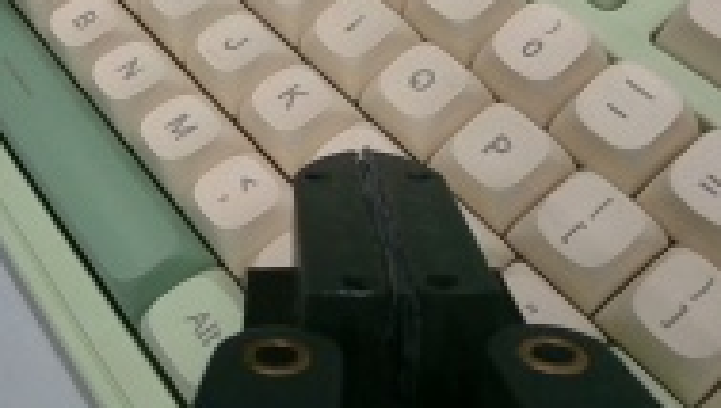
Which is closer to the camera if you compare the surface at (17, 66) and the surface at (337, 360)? The surface at (337, 360)
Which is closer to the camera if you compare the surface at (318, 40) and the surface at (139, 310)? The surface at (139, 310)
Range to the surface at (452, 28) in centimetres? 15.2 cm
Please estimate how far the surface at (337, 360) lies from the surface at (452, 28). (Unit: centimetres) 9.6 cm
